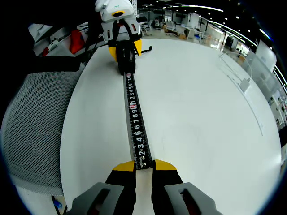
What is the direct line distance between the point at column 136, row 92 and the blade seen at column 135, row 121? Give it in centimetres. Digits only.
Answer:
6.8
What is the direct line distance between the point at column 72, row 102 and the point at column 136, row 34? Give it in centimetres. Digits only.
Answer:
24.5
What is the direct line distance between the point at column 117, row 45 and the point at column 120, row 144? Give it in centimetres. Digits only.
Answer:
23.7
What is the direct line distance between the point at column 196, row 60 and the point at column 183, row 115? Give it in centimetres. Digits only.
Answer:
28.3
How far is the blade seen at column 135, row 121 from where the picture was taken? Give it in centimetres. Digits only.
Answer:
15.8
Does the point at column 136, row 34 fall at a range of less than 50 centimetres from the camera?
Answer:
yes
